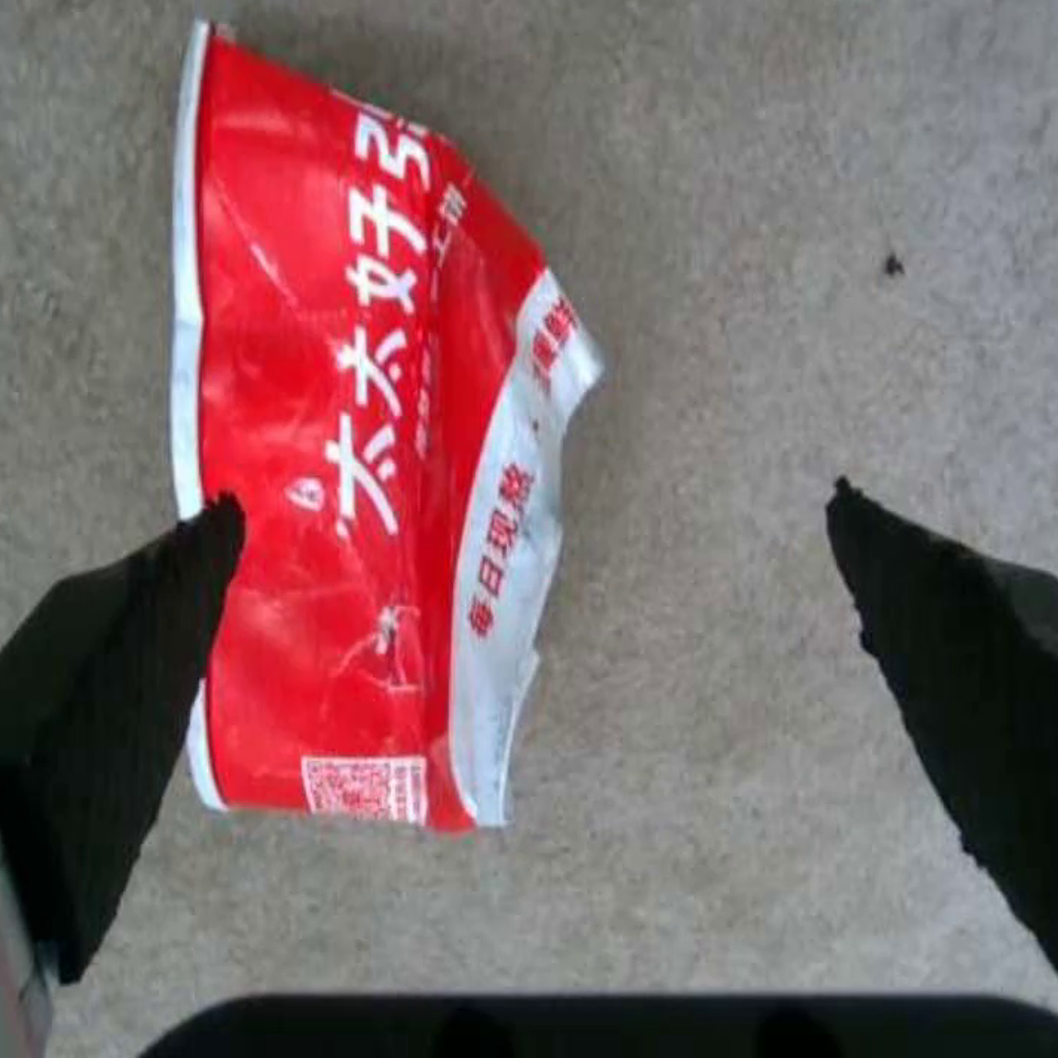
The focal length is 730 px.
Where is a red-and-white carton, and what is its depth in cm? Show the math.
Location: (361, 436)
Edge pixels: (170, 424), (567, 430)
Size in pixels = sqrt((567 - 170)^2 + (430 - 424)^2) = 397 px
True size ≈ 9.7 cm
Distance = focal length * true size / size in pixels = 730 * 9.7 / 397 = 17.8 cm
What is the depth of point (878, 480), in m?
0.248
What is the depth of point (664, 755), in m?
0.276
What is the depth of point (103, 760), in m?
0.084
